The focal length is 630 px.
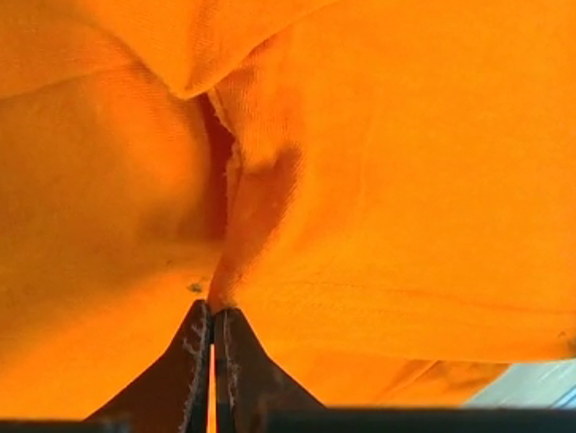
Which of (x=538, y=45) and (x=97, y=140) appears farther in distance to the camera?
(x=538, y=45)

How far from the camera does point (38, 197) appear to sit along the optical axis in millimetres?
129

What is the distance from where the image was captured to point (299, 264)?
166 millimetres

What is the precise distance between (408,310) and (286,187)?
6.6 cm

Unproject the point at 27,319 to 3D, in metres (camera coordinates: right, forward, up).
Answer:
(-0.059, 0.136, -0.023)

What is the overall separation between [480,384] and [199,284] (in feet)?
0.713

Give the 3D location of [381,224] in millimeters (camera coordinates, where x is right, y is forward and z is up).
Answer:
(26, 179, -2)

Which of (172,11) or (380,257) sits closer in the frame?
(172,11)

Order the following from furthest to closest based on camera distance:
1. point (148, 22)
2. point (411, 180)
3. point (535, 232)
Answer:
point (535, 232) → point (411, 180) → point (148, 22)

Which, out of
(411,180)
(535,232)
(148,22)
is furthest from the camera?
(535,232)

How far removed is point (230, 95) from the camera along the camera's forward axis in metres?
0.145

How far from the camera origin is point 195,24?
13.1 centimetres

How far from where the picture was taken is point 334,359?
0.237 metres

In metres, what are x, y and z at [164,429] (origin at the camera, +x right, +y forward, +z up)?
(-0.015, 0.075, -0.026)

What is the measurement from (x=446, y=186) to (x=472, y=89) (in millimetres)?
29

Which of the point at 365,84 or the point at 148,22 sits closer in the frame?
the point at 148,22

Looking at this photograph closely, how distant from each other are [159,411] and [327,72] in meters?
0.101

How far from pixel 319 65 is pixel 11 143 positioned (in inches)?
2.95

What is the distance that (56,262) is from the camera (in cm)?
13.7

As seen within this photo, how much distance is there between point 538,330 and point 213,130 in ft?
0.469

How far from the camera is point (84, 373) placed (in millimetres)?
155

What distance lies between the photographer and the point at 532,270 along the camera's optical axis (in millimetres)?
216

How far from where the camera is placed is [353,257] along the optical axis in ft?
0.583
